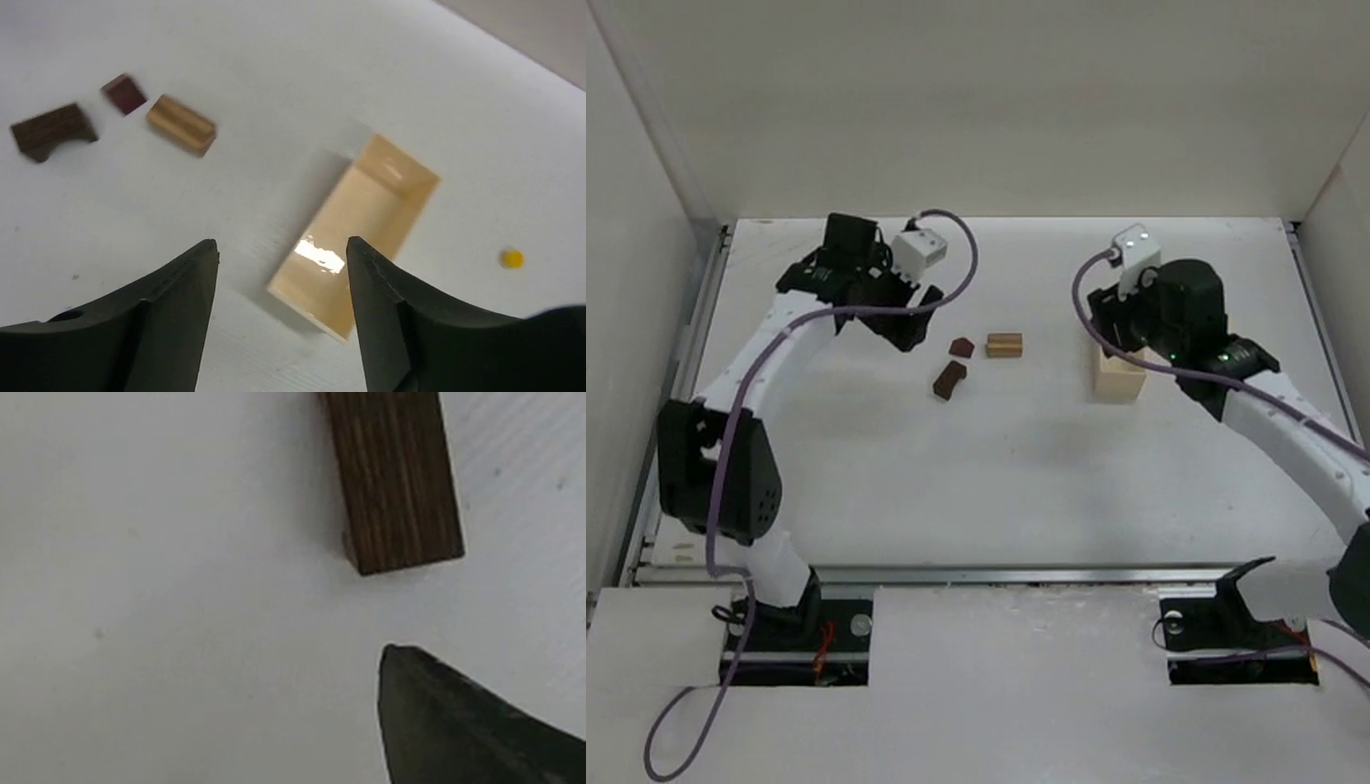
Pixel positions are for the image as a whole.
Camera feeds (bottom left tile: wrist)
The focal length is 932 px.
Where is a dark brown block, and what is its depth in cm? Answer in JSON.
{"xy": [390, 454], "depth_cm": 25.3}
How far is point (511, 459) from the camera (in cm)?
27.9
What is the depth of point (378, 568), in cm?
25.9
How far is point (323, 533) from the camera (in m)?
0.286
